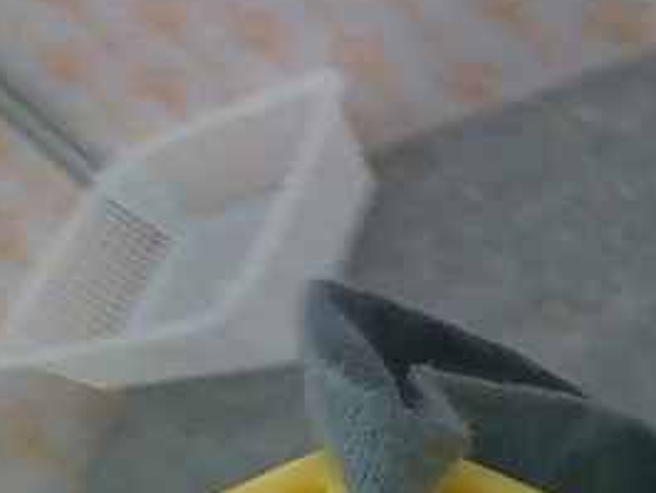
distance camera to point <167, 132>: 98 centimetres.
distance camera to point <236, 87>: 90 centimetres.
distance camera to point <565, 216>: 67 centimetres.
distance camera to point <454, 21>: 76 centimetres.
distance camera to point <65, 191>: 102 centimetres.
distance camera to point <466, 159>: 79 centimetres.
